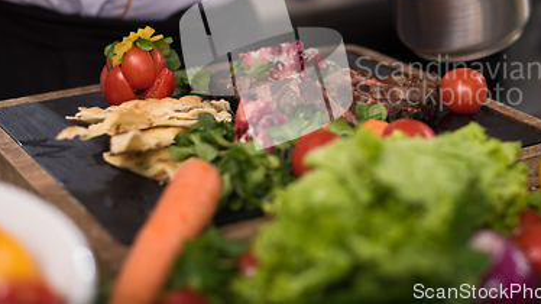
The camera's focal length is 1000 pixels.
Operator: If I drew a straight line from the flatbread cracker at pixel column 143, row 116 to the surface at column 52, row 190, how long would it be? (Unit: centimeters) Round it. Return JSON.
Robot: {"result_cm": 10}
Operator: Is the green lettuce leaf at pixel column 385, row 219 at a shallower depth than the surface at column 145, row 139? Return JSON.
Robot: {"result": true}
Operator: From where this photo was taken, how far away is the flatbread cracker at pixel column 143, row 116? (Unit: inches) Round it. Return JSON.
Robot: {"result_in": 31}
